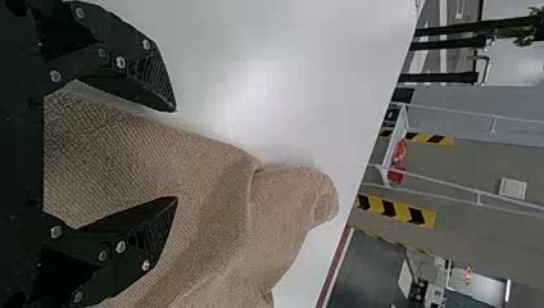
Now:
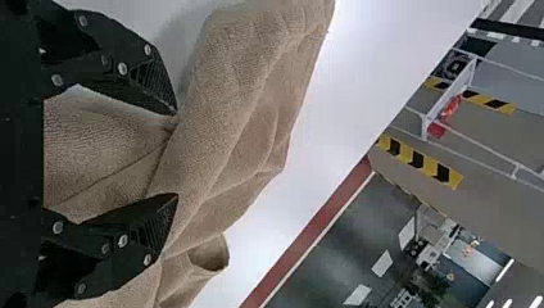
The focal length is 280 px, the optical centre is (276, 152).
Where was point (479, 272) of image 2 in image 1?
[487, 297]
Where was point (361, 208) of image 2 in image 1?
[352, 270]
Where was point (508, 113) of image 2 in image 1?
[449, 145]
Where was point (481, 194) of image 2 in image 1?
[459, 227]
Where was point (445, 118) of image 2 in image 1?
[399, 163]
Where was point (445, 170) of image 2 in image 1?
[417, 211]
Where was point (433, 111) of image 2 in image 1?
[386, 159]
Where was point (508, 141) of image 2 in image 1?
[460, 170]
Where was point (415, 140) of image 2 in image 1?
[379, 190]
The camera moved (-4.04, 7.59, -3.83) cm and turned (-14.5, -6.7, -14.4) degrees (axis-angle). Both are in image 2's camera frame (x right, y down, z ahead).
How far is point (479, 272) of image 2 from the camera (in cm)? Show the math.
Match in image 1: (487, 297)
Lens distortion: small
Without the rotation = (487, 297) rotated by (14.5, 6.7, 14.4) degrees = (479, 273)
Disparity in y = 273 - 272 = 1 px, too small to triangulate
Depth: about 1103.1 cm
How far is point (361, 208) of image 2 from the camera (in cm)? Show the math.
Match in image 1: (352, 270)
Lens distortion: small
Without the rotation = (352, 270) rotated by (14.5, 6.7, 14.4) degrees = (359, 214)
Disparity in y = 214 - 208 = 6 px, too small to triangulate
Depth: about 347.5 cm
